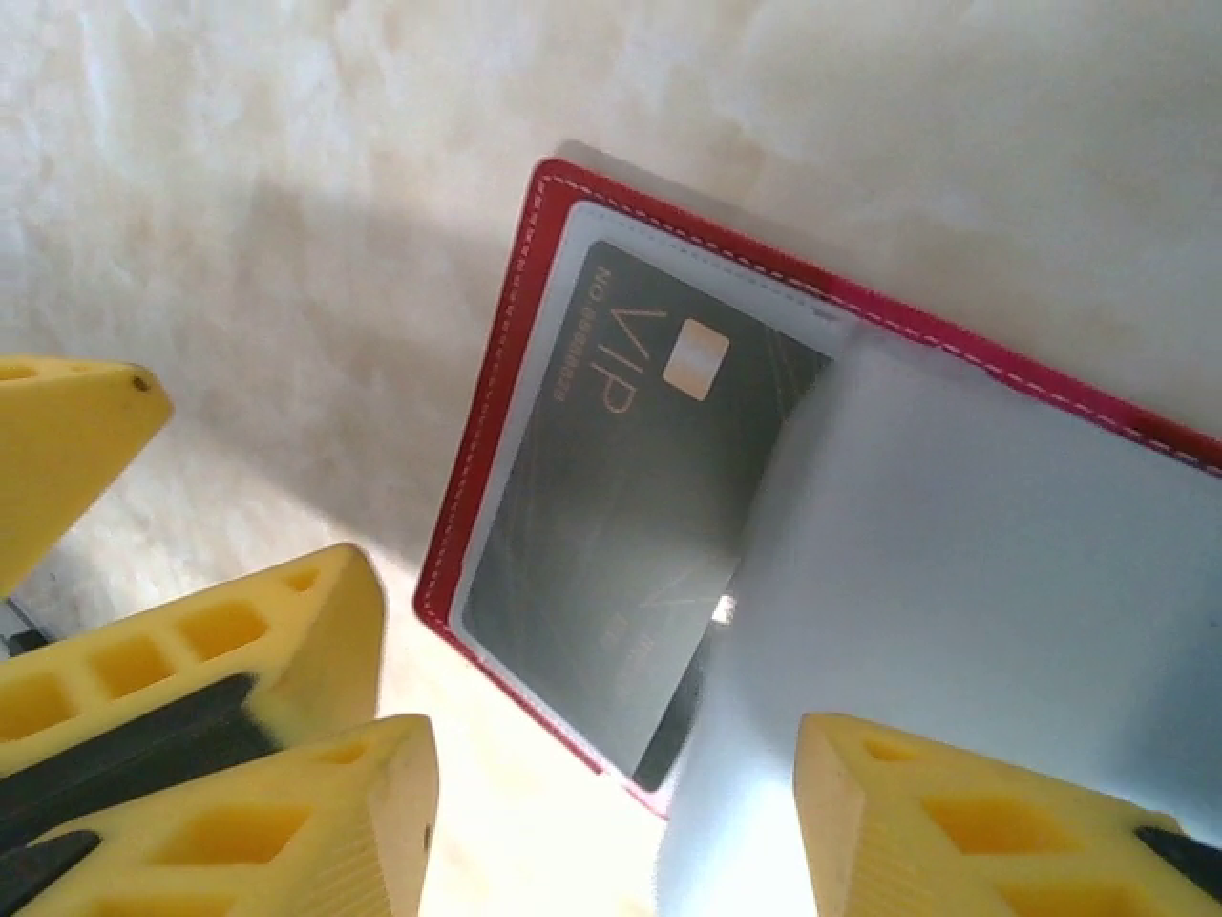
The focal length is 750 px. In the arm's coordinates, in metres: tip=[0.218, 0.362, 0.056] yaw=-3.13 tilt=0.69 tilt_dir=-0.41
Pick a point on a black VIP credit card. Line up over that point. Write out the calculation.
Black VIP credit card: at (669, 396)
Going straight down, the gripper lands at: (742, 655)
Gap right in the image ≈ -0.016 m
Gap up in the image ≈ 0.040 m
Image right, in the arm's axes = (cos(yaw), sin(yaw)) = (cos(-3.13), sin(-3.13)) = (-1.000, -0.012)
Image up, in the arm's axes = (-sin(yaw), cos(yaw)) = (0.012, -1.000)
Move = gap right × image right + gap up × image up = -0.016 × (-1.000, -0.012) + 0.040 × (0.012, -1.000) = (0.016, -0.040) m
Target = tip + move = (0.218, 0.362) + (0.016, -0.040) = (0.234, 0.322) m
Distance to move = √(0.016² + (-0.040)²) = 0.043 m
Lined up before the move (within 0.02 m)? 0.043 ≥ 0.02, so no
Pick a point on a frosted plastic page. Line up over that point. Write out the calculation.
Frosted plastic page: at (978, 572)
Going straight down, the gripper lands at: (742, 655)
Gap right in the image ≈ 0.033 m
Gap up in the image ≈ 0.020 m
Image right, in the arm's axes = (cos(yaw), sin(yaw)) = (cos(-3.13), sin(-3.13)) = (-1.000, -0.012)
Image up, in the arm's axes = (-sin(yaw), cos(yaw)) = (0.012, -1.000)
Move = gap right × image right + gap up × image up = 0.033 × (-1.000, -0.012) + 0.020 × (0.012, -1.000) = (-0.033, -0.020) m
Target = tip + move = (0.218, 0.362) + (-0.033, -0.020) = (0.185, 0.342) m
Distance to move = √((-0.033)² + (-0.020)²) = 0.039 m
Lined up before the move (within 0.02 m)? 0.039 ≥ 0.02, so no
